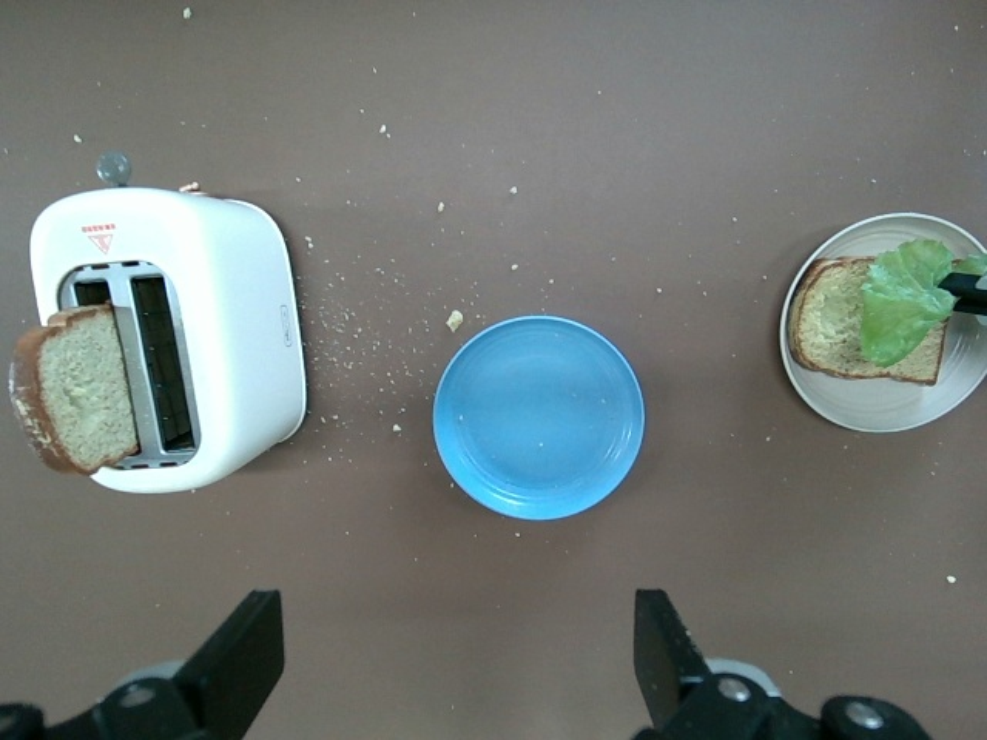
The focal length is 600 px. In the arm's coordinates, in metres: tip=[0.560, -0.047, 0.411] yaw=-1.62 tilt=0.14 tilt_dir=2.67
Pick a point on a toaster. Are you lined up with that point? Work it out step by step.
Toaster: at (202, 330)
Where the gripper would land: (511, 350)
Gap right in the picture ≈ -0.212 m
Gap up in the picture ≈ 0.044 m
Picture right, in the arm's axes = (cos(yaw), sin(yaw)) = (cos(-1.62), sin(-1.62)) = (-0.049, -0.999)
Picture up, in the arm's axes = (-sin(yaw), cos(yaw)) = (0.999, -0.049)
Move = gap right × picture right + gap up × picture up = -0.212 × (-0.049, -0.999) + 0.044 × (0.999, -0.049) = (0.054, 0.210) m
Goal = tip + move = (0.560, -0.047) + (0.054, 0.210) = (0.614, 0.163) m
Length of the move = √(0.054² + 0.210²) = 0.217 m
Lined up (within 0.02 m)? 0.217 ≥ 0.02, so no
